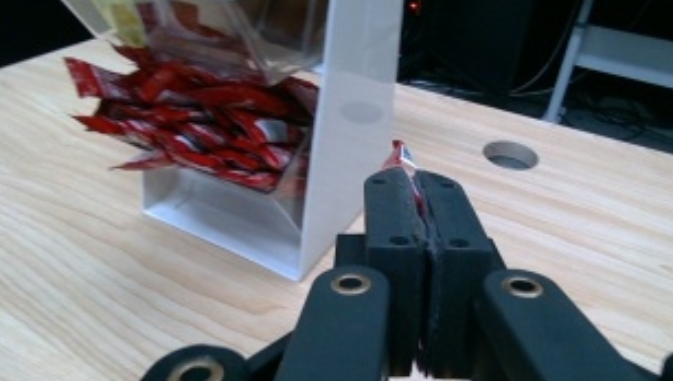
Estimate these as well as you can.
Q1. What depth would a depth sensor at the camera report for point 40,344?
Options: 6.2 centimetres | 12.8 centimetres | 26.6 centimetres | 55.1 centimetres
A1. 26.6 centimetres

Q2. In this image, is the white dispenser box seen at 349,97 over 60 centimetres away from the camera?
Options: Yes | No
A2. No

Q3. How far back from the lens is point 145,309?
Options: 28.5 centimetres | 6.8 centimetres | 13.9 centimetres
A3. 28.5 centimetres

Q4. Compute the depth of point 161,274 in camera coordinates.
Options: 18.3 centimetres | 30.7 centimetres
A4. 30.7 centimetres

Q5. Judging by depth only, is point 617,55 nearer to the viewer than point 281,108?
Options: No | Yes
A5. No

